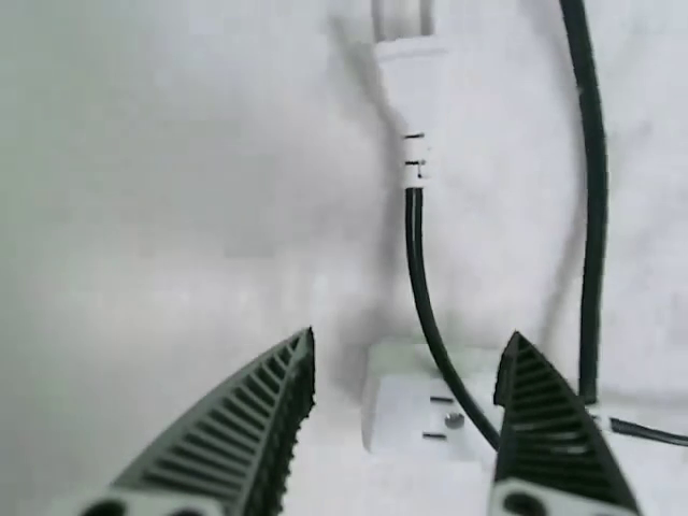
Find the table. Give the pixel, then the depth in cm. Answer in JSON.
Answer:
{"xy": [161, 161], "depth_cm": 13.1}

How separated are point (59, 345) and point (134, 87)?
0.263 ft

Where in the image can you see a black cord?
[415, 247]

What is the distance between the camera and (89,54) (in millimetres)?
122

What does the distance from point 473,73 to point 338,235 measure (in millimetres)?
55

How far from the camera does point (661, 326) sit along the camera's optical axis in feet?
0.484

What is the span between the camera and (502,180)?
5.23 inches

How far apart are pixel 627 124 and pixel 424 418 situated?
9.5 cm

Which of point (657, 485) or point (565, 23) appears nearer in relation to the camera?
point (565, 23)

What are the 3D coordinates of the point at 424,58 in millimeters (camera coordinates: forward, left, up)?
(121, -22, 48)

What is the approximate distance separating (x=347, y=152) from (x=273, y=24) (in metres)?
0.036

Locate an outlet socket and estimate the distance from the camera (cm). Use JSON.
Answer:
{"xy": [415, 414], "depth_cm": 13.6}

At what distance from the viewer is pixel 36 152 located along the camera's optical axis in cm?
13.1

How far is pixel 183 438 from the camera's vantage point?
8.9 cm

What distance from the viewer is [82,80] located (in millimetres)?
125

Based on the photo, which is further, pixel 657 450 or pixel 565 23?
pixel 657 450

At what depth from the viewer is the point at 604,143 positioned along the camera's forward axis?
12.6cm

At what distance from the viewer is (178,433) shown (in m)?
0.090

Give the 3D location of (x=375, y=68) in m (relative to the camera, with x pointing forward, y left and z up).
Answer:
(0.123, -0.011, 0.046)
